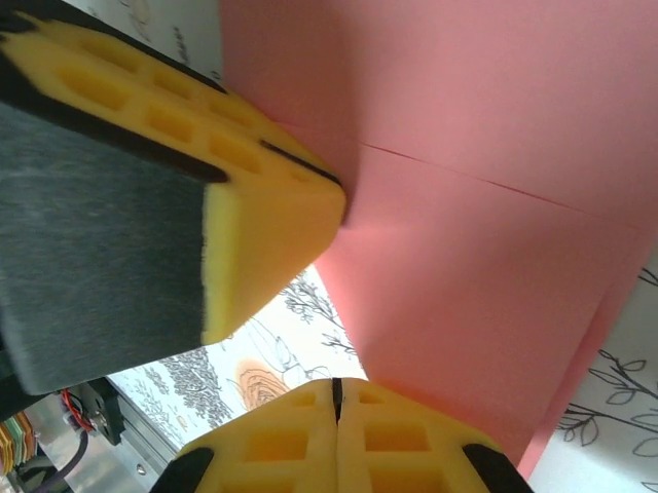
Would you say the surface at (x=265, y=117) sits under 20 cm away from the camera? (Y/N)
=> Y.
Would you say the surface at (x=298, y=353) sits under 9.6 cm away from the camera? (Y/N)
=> N.
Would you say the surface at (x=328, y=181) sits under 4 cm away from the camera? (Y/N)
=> N.
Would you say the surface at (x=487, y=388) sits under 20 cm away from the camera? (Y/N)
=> Y.
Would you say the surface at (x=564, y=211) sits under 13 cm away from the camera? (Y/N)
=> Y.
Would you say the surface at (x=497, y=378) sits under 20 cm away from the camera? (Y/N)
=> Y.
